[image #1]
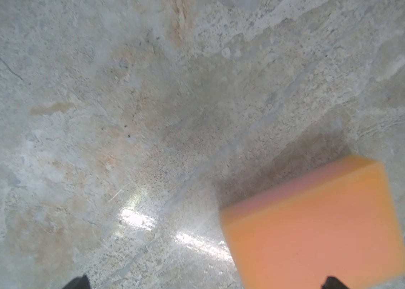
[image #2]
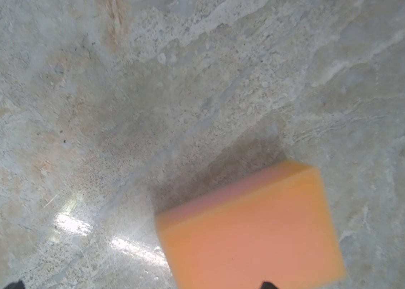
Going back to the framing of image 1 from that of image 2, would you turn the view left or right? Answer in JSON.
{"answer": "left"}
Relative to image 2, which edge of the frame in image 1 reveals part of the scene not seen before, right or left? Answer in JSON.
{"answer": "left"}
